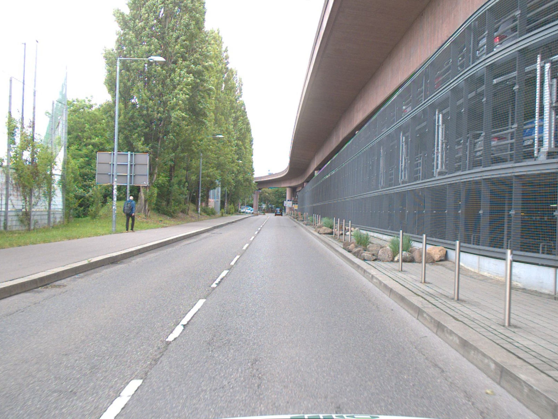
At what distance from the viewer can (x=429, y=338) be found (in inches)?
271

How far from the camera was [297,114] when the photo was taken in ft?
193

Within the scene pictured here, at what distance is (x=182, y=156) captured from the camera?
50673 millimetres

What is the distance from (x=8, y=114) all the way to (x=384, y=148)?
1621cm

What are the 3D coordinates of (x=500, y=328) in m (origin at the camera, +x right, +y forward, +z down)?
(2.67, 6.68, 1.36)

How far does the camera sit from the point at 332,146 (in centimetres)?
6283

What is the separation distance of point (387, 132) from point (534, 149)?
14744mm

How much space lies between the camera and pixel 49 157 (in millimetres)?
27163

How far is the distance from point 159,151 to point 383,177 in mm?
20309

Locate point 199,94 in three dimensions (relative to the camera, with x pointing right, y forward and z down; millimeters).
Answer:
(-6148, 43892, -8490)

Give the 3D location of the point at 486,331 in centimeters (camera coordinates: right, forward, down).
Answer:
(241, 644, 135)

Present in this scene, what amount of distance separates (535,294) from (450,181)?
5582mm

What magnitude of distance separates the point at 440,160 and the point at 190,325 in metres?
11.8

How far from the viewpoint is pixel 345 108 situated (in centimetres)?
4930

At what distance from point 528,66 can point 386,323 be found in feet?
30.3

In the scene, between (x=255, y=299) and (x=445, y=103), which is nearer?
(x=255, y=299)

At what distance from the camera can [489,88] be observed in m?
13.4

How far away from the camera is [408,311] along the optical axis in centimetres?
859

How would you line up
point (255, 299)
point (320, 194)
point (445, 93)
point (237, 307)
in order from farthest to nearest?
point (320, 194) > point (445, 93) > point (255, 299) > point (237, 307)

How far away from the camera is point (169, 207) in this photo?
171 ft

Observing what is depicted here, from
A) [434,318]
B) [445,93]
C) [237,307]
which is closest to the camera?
[434,318]

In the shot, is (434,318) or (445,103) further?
(445,103)

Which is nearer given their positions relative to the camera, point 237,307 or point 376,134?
point 237,307
